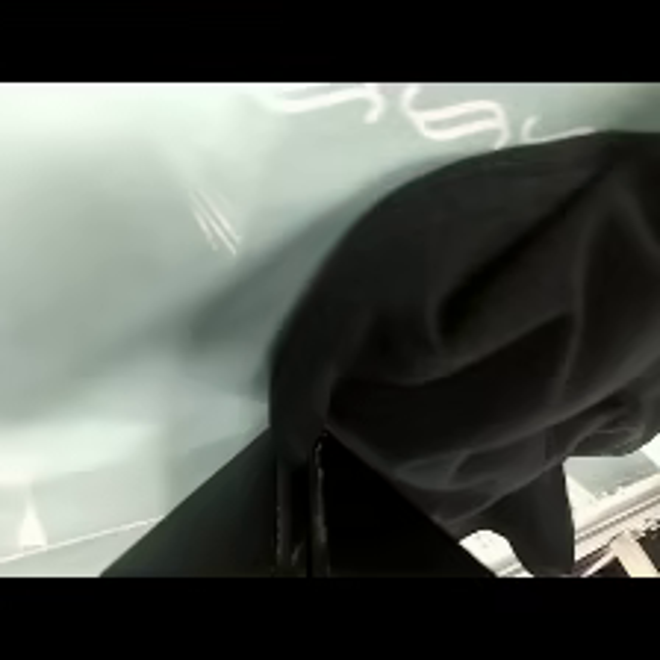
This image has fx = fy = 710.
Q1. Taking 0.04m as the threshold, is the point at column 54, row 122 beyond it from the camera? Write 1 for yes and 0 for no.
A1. 1

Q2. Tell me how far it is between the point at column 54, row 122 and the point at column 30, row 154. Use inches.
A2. 0.2in

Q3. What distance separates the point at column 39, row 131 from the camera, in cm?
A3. 9.3cm

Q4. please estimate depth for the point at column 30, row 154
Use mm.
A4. 95mm

